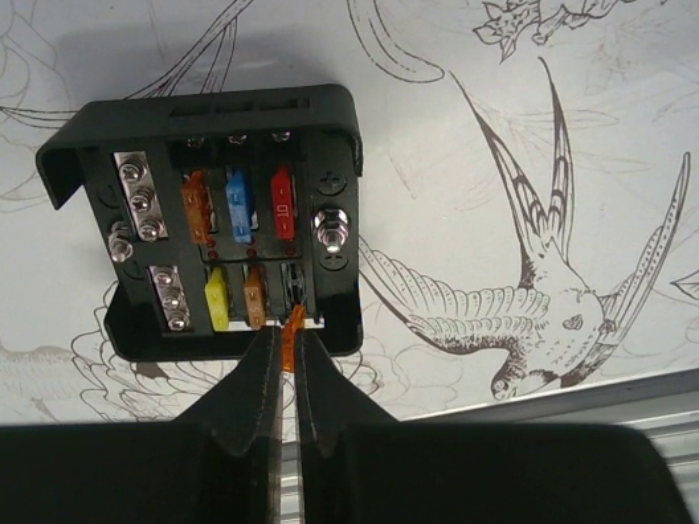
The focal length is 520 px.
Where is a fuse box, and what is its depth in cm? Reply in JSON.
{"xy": [223, 193], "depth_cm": 15.3}
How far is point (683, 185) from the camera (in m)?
0.174
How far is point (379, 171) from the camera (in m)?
0.174
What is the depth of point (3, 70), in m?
0.157
